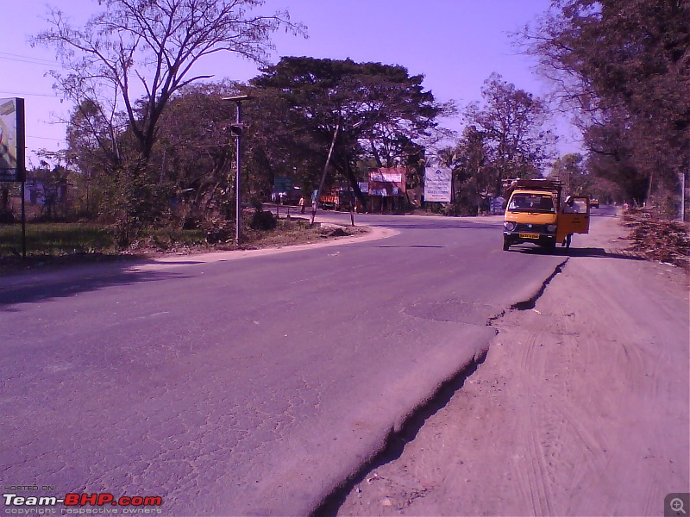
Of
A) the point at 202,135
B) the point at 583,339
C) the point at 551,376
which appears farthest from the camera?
the point at 202,135

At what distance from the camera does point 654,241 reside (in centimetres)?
2141

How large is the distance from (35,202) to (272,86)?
21687mm

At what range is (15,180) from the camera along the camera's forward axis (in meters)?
17.8

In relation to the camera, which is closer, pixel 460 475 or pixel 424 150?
pixel 460 475

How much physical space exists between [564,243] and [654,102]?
23.1 ft

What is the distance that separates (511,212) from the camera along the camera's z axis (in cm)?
2166

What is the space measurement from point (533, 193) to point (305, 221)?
18.4 m

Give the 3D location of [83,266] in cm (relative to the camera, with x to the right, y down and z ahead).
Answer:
(-690, 22, 1675)

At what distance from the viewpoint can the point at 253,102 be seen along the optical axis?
4466cm

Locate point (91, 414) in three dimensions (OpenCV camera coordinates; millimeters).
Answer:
(-2193, 1349, 5504)

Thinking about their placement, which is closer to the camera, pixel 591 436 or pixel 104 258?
pixel 591 436

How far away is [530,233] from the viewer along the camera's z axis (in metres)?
20.9

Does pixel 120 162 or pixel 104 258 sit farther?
pixel 120 162

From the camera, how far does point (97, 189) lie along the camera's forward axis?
2794cm

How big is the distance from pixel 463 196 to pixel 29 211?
39430 millimetres

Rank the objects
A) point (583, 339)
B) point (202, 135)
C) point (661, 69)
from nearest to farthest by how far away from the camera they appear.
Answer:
point (583, 339)
point (661, 69)
point (202, 135)

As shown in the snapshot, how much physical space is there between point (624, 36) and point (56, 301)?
15.7 metres

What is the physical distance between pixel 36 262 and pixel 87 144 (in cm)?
2563

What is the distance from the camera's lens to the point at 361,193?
6644cm

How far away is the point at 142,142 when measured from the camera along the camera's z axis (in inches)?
1243

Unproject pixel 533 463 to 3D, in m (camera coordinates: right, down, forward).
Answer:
(1.45, 1.57, 4.88)

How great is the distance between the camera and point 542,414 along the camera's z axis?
232 inches
